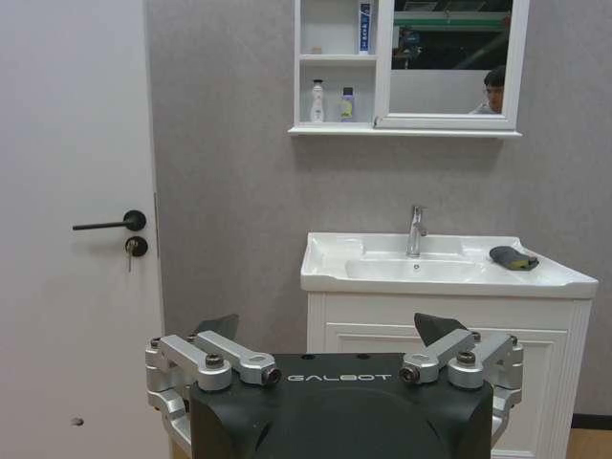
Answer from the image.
For this image, is the camera closer to the point at (407, 289) or not, when compared with the point at (251, 102)?
Yes.
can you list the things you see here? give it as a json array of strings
["door", "door handle", "key", "mirror cabinet", "bottles", "sink", "faucet", "folded cloth", "vanity cabinet", "robot gripper"]
What's the depth to the small dark grey towel seen at (513, 256)?
4.2 ft.
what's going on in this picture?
a black and silver robot gripper is facing a bathroom vanity with a sink, with a mirrored cabinet on the wall above and a door to the left.
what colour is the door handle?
the door handle is black.
